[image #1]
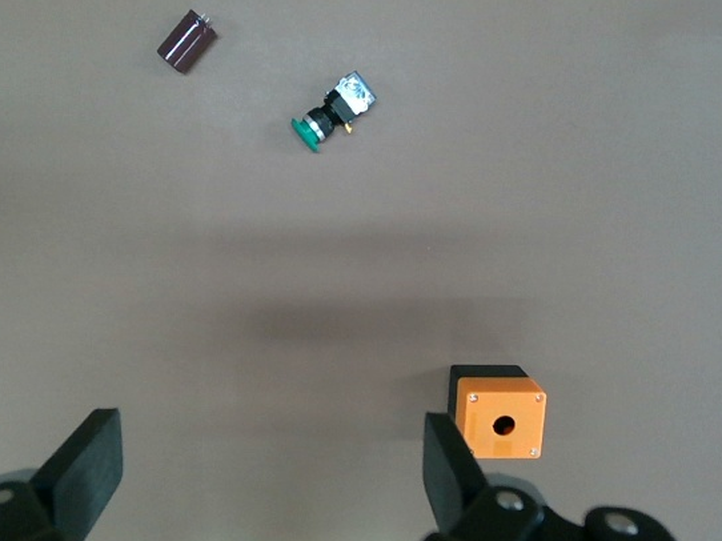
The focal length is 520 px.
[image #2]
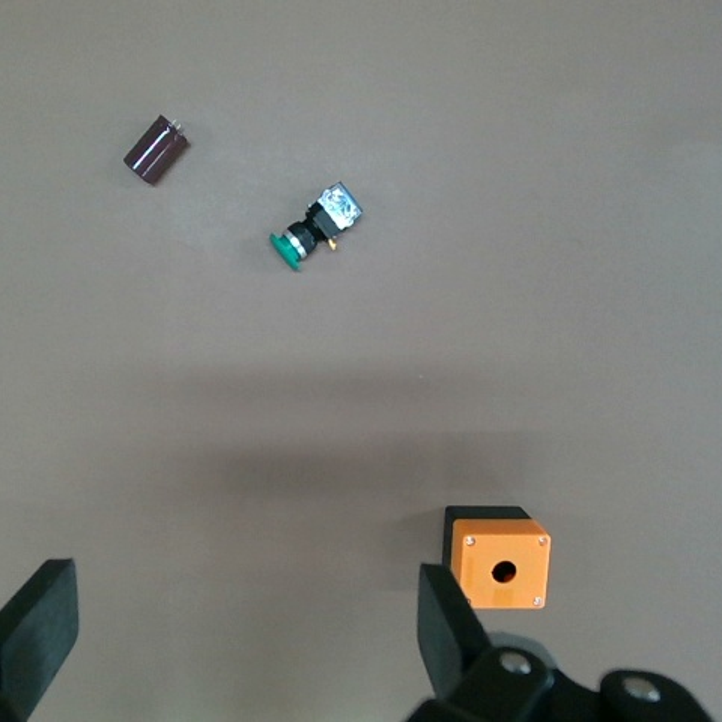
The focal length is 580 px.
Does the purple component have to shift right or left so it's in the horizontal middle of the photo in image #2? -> right
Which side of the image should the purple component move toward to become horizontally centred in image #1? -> right
